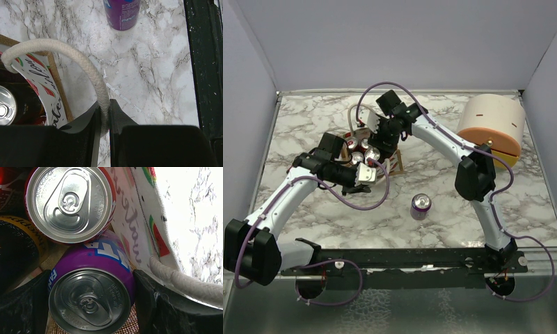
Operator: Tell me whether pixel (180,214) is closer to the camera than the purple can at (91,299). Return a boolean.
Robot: False
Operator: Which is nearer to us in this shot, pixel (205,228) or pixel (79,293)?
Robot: Pixel (79,293).
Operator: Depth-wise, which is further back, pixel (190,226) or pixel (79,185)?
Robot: Pixel (190,226).
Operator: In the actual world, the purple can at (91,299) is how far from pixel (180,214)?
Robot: Approx. 20.2 cm.
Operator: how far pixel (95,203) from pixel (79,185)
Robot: Approx. 1.5 cm.
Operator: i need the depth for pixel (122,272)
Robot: Approx. 11.0 cm.
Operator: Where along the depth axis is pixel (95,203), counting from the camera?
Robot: Approx. 11.5 cm.
